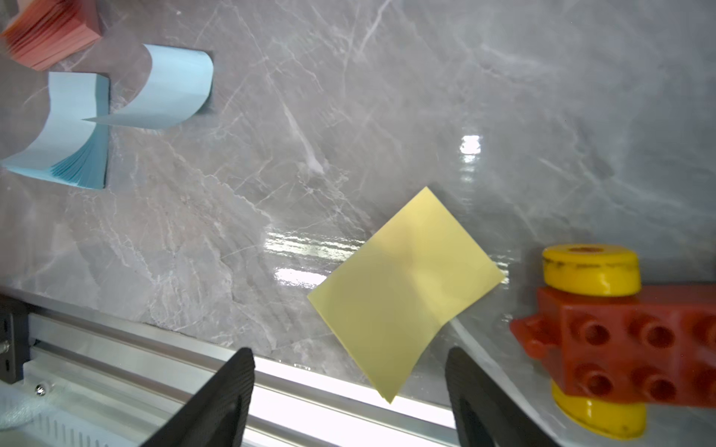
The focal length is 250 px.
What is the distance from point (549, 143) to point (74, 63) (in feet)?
1.057

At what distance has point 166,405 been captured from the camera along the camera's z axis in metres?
0.187

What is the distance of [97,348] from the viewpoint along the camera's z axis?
0.671ft

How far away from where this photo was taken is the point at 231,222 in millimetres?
160

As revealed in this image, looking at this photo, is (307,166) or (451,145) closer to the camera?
(451,145)

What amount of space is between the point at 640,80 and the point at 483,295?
10.4cm

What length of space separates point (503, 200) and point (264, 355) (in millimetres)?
160

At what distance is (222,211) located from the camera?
0.531 ft

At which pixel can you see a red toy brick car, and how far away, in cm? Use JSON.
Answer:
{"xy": [627, 339], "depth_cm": 8.4}

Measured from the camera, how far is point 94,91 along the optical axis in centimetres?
17.6

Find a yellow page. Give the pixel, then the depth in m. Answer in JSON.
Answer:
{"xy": [403, 285], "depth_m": 0.122}

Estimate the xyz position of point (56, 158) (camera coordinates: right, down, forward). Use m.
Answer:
(-0.195, -0.037, 0.166)

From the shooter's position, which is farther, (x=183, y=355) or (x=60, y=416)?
(x=60, y=416)

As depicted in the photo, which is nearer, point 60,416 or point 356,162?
point 356,162

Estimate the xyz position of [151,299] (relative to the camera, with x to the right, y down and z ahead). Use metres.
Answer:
(-0.145, 0.055, 0.183)

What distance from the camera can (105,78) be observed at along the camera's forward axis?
0.592 feet

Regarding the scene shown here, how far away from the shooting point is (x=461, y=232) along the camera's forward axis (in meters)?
0.115

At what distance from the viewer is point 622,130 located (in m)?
0.104

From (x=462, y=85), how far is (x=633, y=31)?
0.212ft
